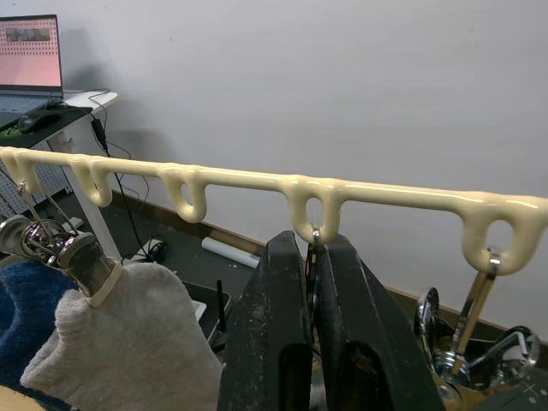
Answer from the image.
Operator: Check: the laptop located at 30,52 nearer than 0.7 m to camera? Reply YES or NO.
Robot: NO
Operator: How far apart are the spot at 26,22 and the spot at 93,183 in real space, point to point (m)?
Robot: 1.222
Operator: Is the separation between the spot at 93,183 and the camera under 0.06 m? Reply YES or NO.
Robot: NO
